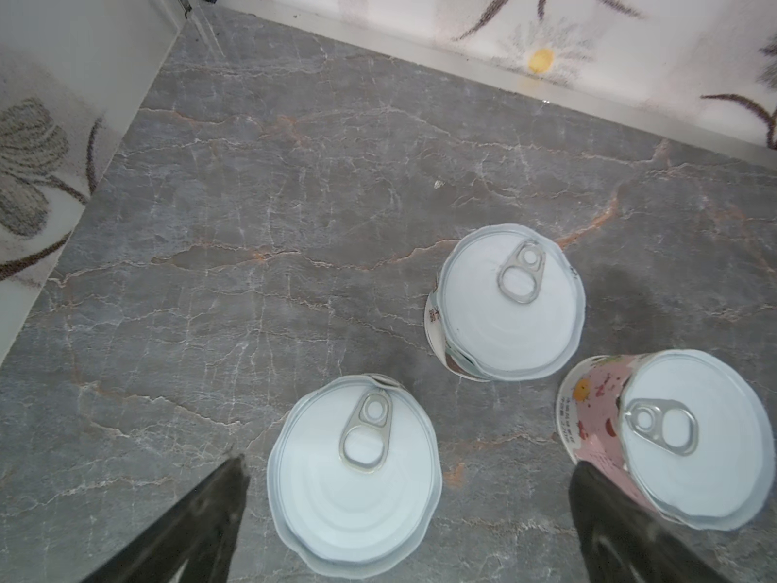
Q: How much reach is still needed along the approach axis to get level with the white-lidded can seen at (504, 306)? Spell it out.
A: eight centimetres
Q: For the fingers to point straight at the white-lidded can seen at (504, 306), how much horizontal and vertical travel is needed? Spell it out.
A: right five centimetres / up one centimetre
Q: How far would the fingers have to move in a straight line to touch the pink can seen at (663, 418)? Spell it out.
A: fourteen centimetres
